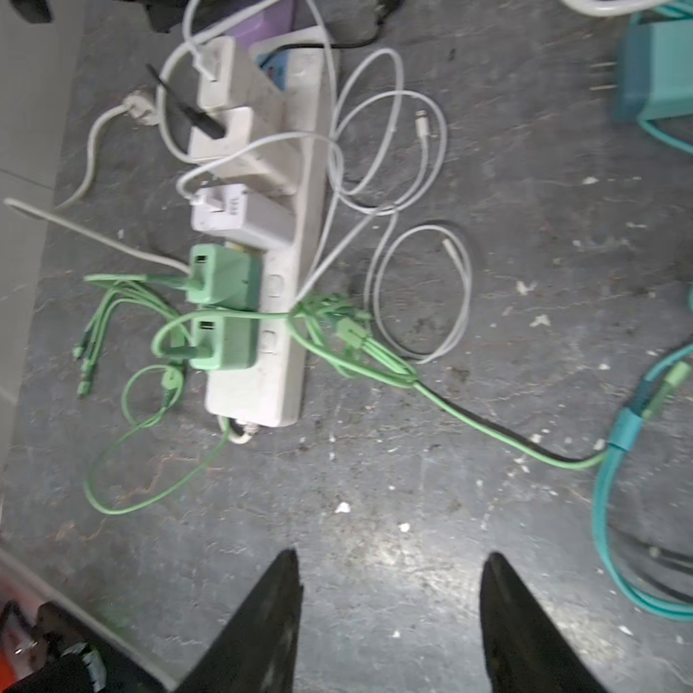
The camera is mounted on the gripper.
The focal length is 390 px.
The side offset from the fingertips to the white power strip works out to 0.101 m to the left.
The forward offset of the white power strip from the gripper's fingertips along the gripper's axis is 0.197 m.
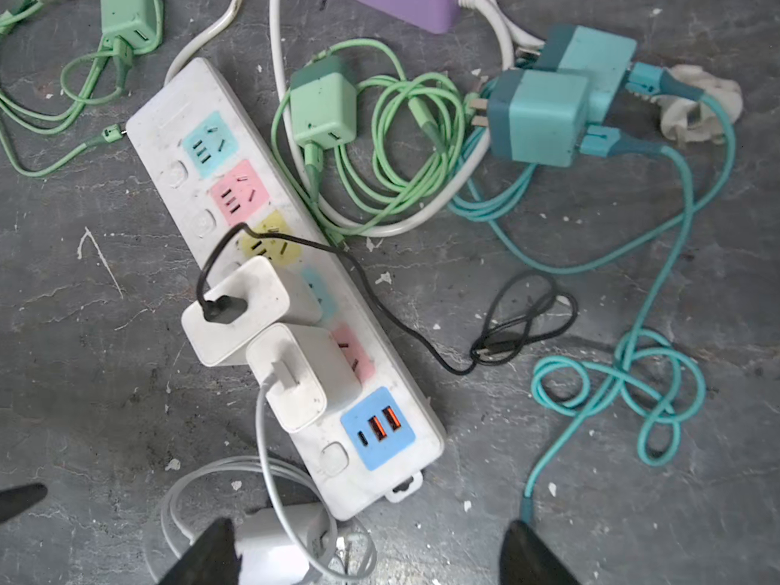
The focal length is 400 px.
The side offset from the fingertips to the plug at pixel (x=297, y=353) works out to 0.032 m to the left.
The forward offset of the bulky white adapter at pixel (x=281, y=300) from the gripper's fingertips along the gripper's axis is 0.112 m.
